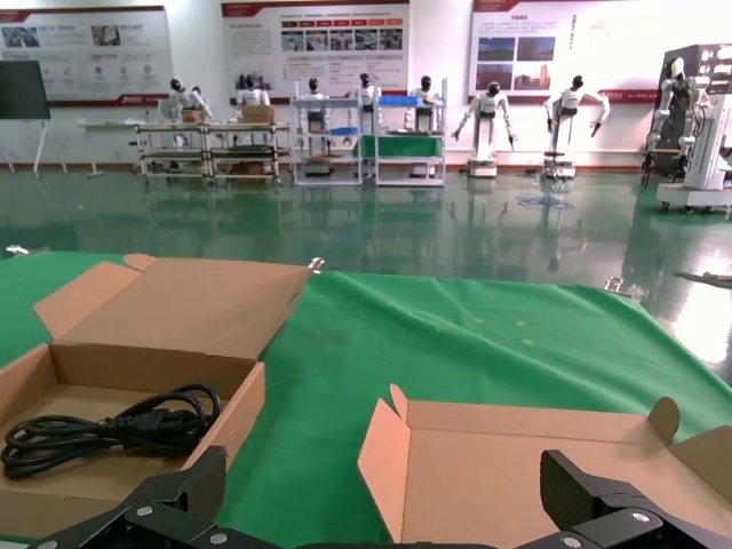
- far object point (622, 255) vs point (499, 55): point (499, 55)
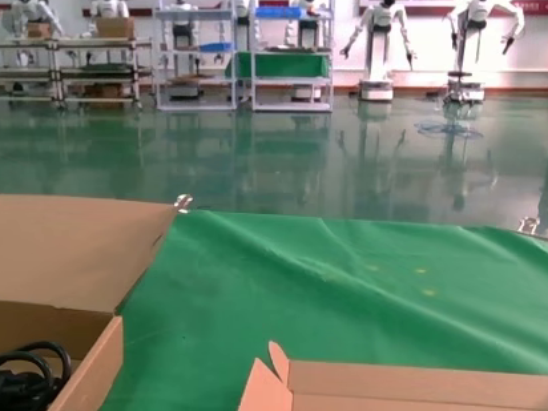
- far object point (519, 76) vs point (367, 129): point (519, 76)
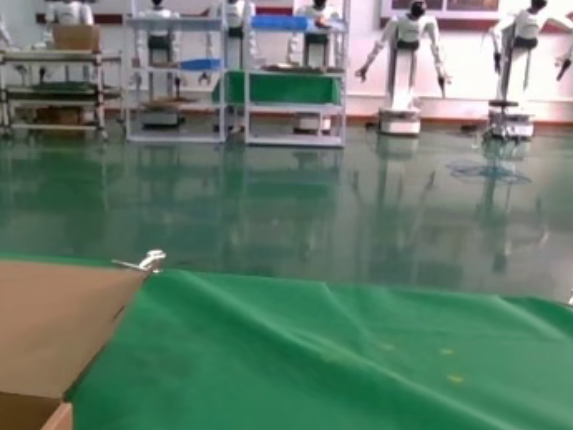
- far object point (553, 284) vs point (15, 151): point (15, 151)
